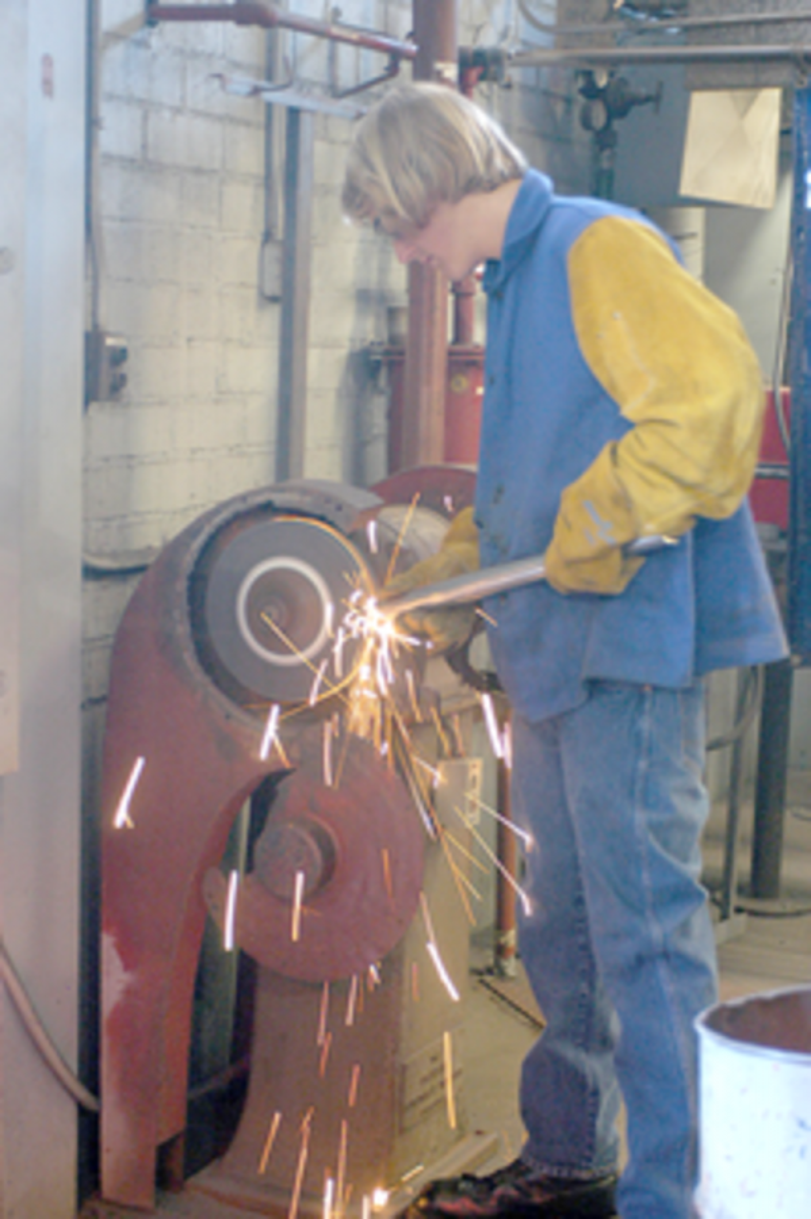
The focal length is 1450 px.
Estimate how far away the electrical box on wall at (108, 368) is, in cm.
243.6
